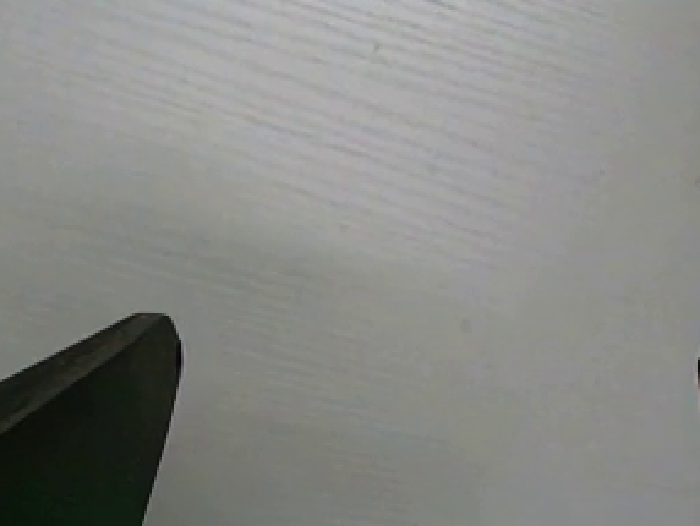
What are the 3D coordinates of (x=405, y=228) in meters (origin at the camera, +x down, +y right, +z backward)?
(-0.011, 0.018, -0.302)

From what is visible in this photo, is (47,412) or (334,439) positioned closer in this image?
(47,412)

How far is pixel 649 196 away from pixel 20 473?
0.254 metres

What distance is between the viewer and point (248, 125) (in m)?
0.290

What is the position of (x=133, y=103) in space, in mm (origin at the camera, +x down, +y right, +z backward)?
(-46, -61, -283)

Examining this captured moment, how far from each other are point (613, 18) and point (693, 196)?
67mm

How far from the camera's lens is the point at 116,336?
13.8cm

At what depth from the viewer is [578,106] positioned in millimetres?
309

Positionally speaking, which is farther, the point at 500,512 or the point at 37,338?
the point at 500,512

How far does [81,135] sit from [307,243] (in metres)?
0.071

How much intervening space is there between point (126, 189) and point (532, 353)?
137 millimetres

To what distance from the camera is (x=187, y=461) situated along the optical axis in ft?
0.969

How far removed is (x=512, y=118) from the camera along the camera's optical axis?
0.305 meters

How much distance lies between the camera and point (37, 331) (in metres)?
0.284

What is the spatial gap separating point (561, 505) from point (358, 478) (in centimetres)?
7.1

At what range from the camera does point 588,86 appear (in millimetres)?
309

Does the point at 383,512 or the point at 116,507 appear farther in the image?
the point at 383,512

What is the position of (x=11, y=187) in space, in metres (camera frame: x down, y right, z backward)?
(-0.021, -0.093, -0.279)

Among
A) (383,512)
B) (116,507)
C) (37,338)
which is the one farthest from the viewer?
(383,512)

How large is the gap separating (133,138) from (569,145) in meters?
0.136

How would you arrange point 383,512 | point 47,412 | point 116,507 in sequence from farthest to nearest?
point 383,512
point 116,507
point 47,412

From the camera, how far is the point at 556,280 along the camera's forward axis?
12.31 inches

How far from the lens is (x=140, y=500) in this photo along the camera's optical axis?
14.4 cm
